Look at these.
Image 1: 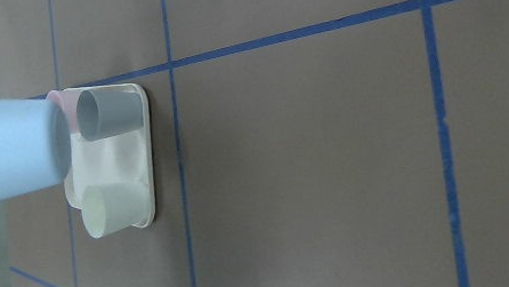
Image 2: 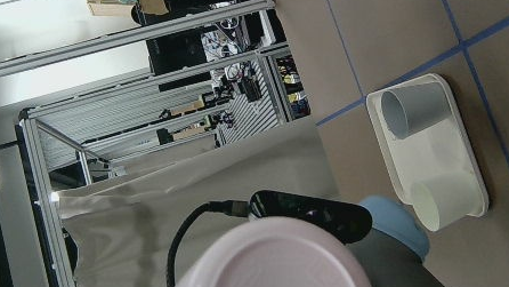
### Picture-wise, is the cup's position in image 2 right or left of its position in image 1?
right

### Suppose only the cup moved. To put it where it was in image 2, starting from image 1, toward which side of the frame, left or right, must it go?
right

